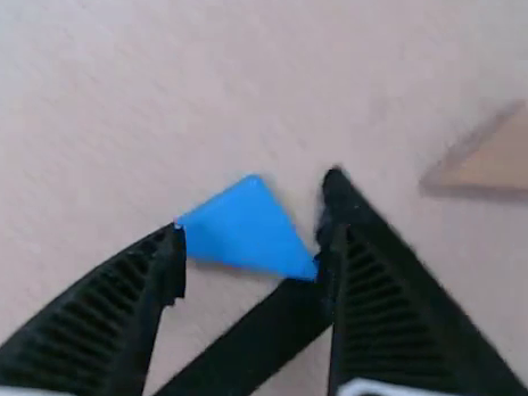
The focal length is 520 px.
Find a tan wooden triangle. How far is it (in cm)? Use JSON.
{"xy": [520, 157], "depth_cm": 14.4}
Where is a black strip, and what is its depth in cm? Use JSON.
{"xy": [289, 318], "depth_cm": 14.4}
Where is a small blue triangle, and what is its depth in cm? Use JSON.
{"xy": [241, 229], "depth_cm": 13.7}
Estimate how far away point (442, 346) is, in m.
0.087
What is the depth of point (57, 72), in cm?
13.4
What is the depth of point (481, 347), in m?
0.152
